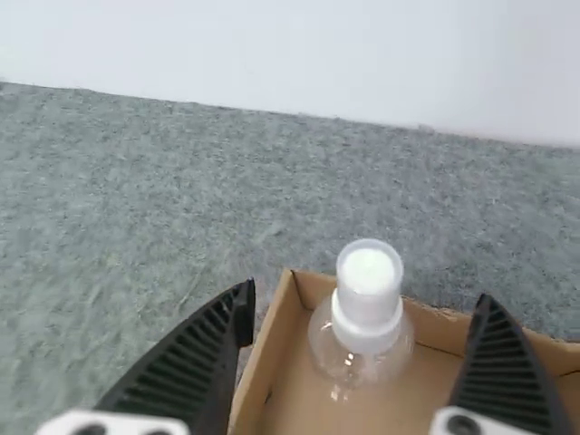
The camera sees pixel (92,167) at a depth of 34.0 cm.
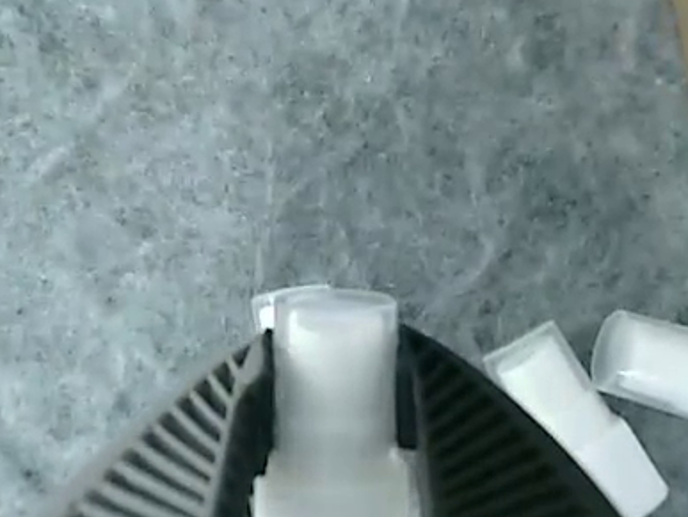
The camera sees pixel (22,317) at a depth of 19.3 cm.
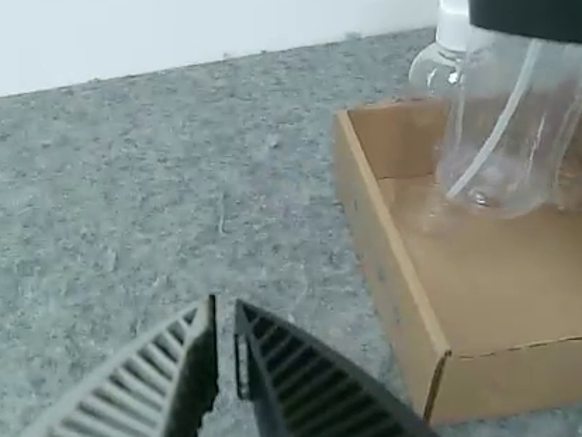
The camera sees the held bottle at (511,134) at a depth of 22.9 cm.
